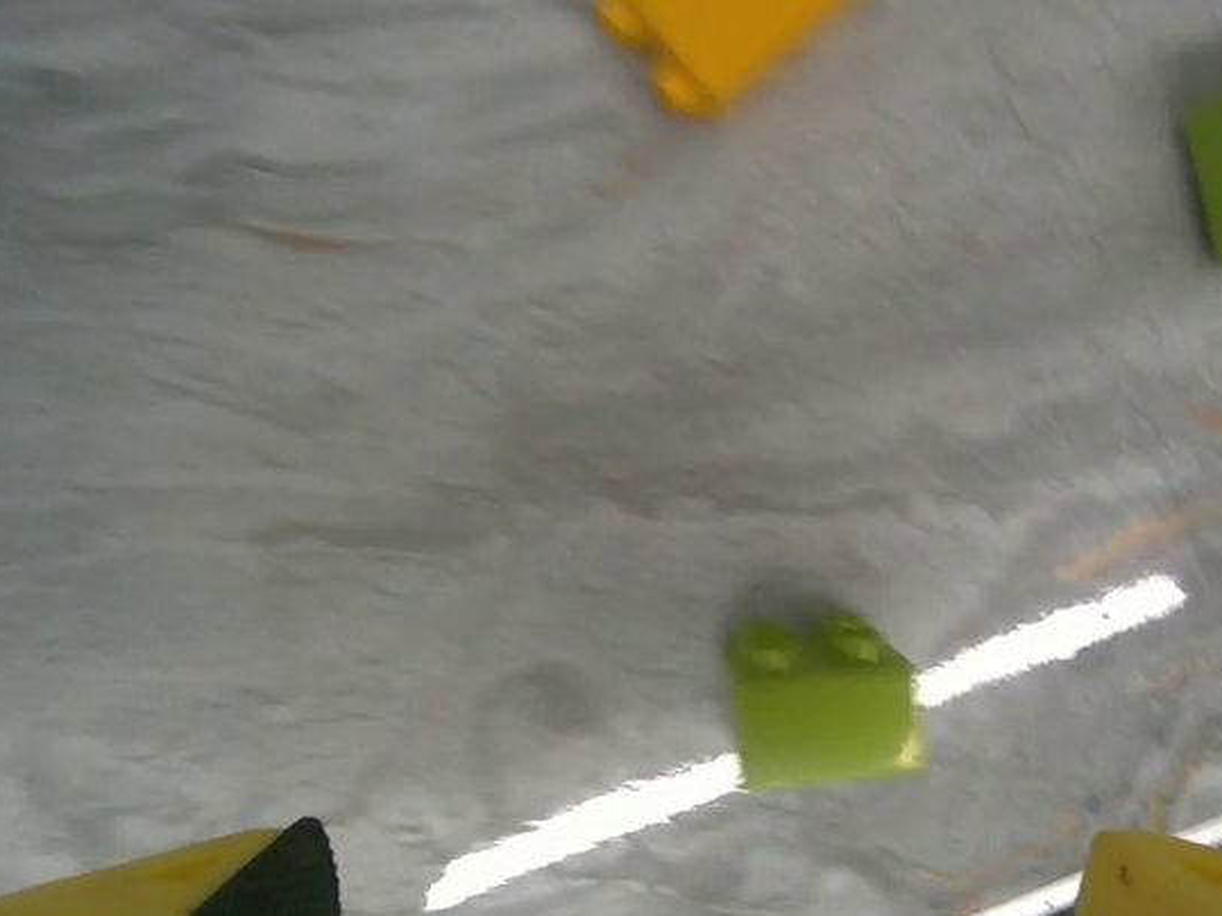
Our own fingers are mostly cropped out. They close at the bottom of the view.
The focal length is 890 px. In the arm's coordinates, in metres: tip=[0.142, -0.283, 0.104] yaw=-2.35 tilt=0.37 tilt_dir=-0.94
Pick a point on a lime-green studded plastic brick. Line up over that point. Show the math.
Lime-green studded plastic brick: pixel (824, 692)
Spot straight below the gripper: (672, 682)
Offset right in the picture ≈ 0.024 m
Offset up in the picture ≈ 0.006 m
Picture right, in the arm's axes = (cos(yaw), sin(yaw)) = (cos(-2.35), sin(-2.35)) = (-0.703, -0.711)
Picture up, in the arm's axes = (-sin(yaw), cos(yaw)) = (0.711, -0.703)
Move = offset right × picture right + offset up × picture up = 0.024 × (-0.703, -0.711) + 0.006 × (0.711, -0.703) = (-0.013, -0.021) m
New position = tip + move = (0.142, -0.283) + (-0.013, -0.021) = (0.129, -0.304) m
Length of the move = √((-0.013)² + (-0.021)²) = 0.025 m
Lined up already (within 0.02 m)? 0.025 ≥ 0.02, so no
